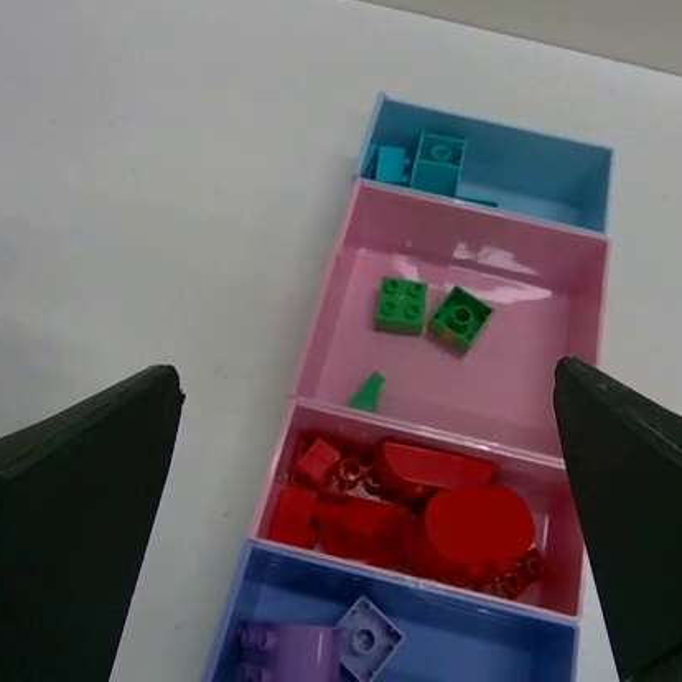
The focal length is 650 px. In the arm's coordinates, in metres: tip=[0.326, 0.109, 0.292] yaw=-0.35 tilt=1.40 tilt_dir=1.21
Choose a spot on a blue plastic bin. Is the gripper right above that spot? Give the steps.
Blue plastic bin: pixel (460, 636)
Going straight down, the gripper lands at: (352, 548)
Error right in the picture: about 0.062 m
Error up in the picture: about -0.043 m
Picture right, in the arm's axes = (cos(yaw), sin(yaw)) = (cos(-0.35), sin(-0.35)) = (0.939, -0.343)
Picture up, in the arm's axes = (-sin(yaw), cos(yaw)) = (0.343, 0.939)
Move = error right * picture right + error up * picture up = 0.062 * (0.939, -0.343) + (-0.043) * (0.343, 0.939) = (0.043, -0.062) m
New position = tip + move = (0.326, 0.109) + (0.043, -0.062) = (0.369, 0.047) m
Length of the move = sqrt(0.043^2 + (-0.062)^2) = 0.075 m
Lined up (within 0.02 m)? 0.075 >= 0.02, so no
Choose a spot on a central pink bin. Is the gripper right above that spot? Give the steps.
Central pink bin: pixel (537, 270)
Going straight down, the gripper lands at: (352, 548)
Error right in the picture: about 0.129 m
Error up in the picture: about 0.189 m
Picture right, in the arm's axes = (cos(yaw), sin(yaw)) = (cos(-0.35), sin(-0.35)) = (0.939, -0.343)
Picture up, in the arm's axes = (-sin(yaw), cos(yaw)) = (0.343, 0.939)
Move = error right * picture right + error up * picture up = 0.129 * (0.939, -0.343) + 0.189 * (0.343, 0.939) = (0.186, 0.133) m
New position = tip + move = (0.326, 0.109) + (0.186, 0.133) = (0.512, 0.242) m
Length of the move = sqrt(0.186^2 + 0.133^2) = 0.229 m
Lined up (within 0.02 m)? 0.229 >= 0.02, so no
